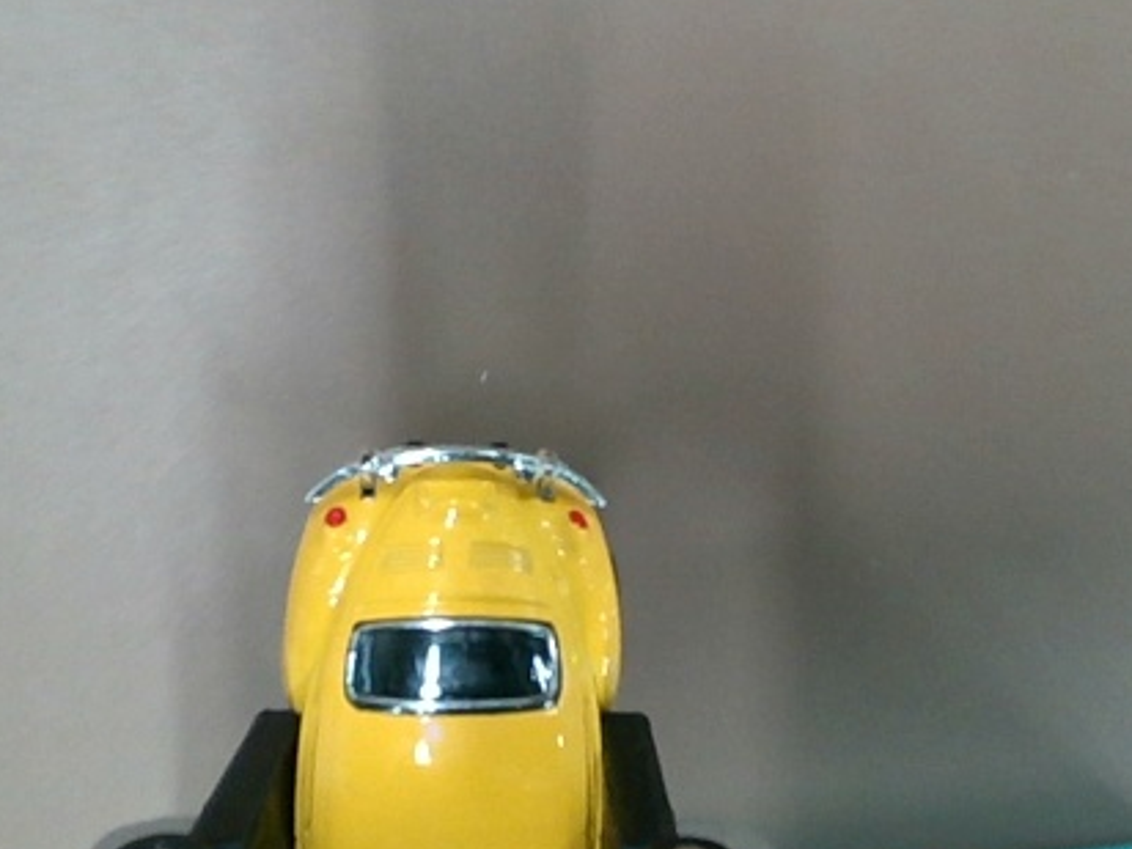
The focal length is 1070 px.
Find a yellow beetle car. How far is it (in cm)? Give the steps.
Position in the image: (449, 633)
Edges: (300, 730), (600, 730)
Apparent size = 600 − 300 = 300 px
Physical size ≈ 3.7 cm
Distance from the camera = focal length × physical size ÷ apparent size = 1070 × 3.7 ÷ 300 = 13.2 cm
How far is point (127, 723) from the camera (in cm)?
25.9
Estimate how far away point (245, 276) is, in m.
0.25
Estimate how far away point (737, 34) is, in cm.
26.1
